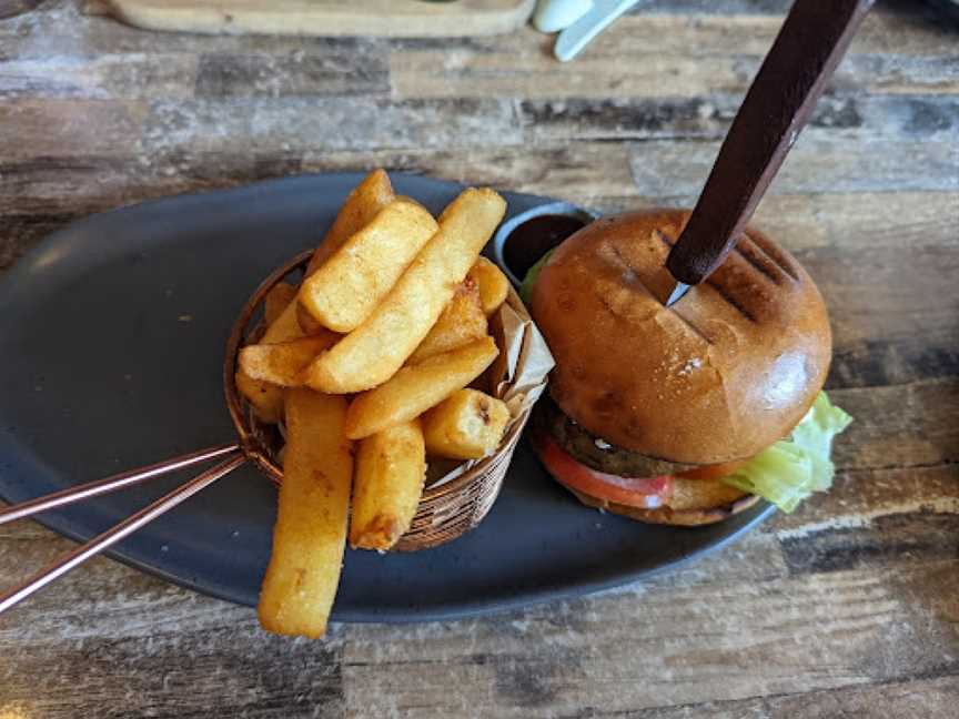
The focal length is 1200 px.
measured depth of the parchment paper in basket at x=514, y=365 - 42.6 cm
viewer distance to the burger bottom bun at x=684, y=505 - 49.9 cm
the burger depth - 44.9 cm
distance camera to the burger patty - 47.6 cm
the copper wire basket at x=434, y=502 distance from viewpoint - 41.3 cm
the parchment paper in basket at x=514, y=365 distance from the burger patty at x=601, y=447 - 6.9 cm
